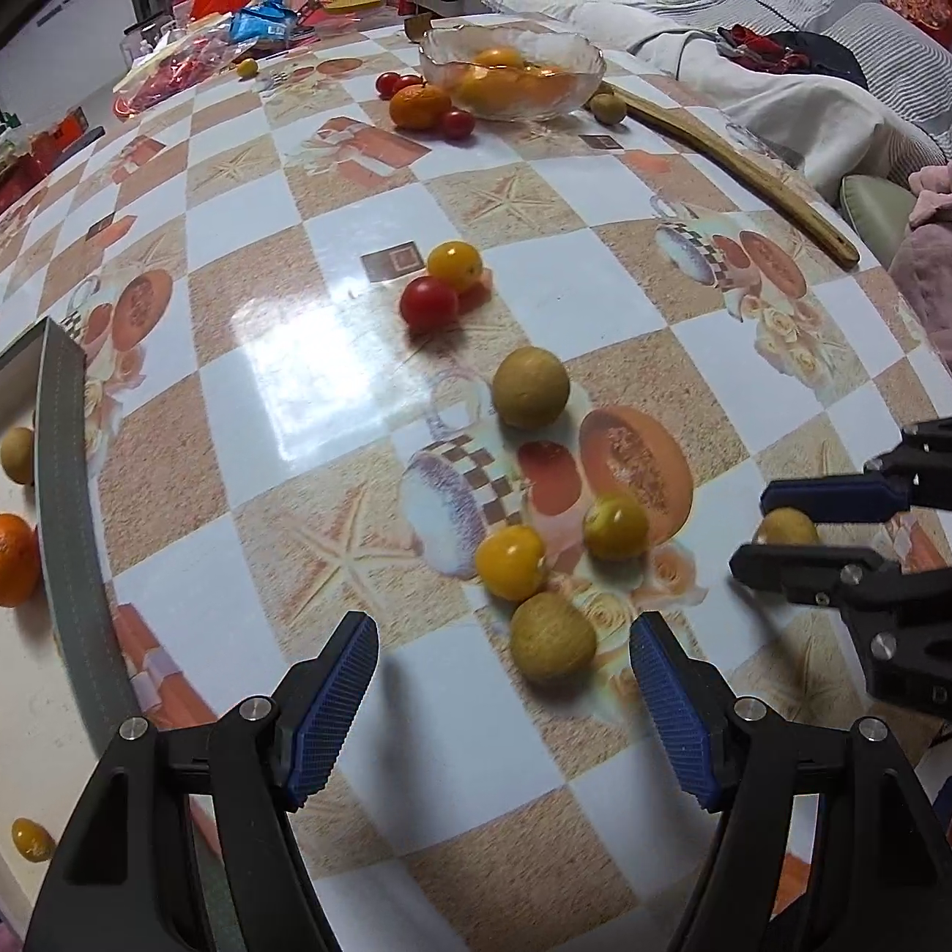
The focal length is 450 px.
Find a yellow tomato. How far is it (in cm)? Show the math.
Position in the image: (508, 560)
Edge pixels: (510, 526), (510, 600)
Size in the image = 600 − 526 = 74 px
Actual size ≈ 2.2 cm
Distance from the camera = focal length × actual size / size in the image = 450 × 2.2 / 74 = 13.4 cm
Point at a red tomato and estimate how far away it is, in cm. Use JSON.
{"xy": [427, 302], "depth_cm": 15.0}
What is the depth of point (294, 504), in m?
0.142
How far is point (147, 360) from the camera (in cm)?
15.0
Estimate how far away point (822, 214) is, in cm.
22.6
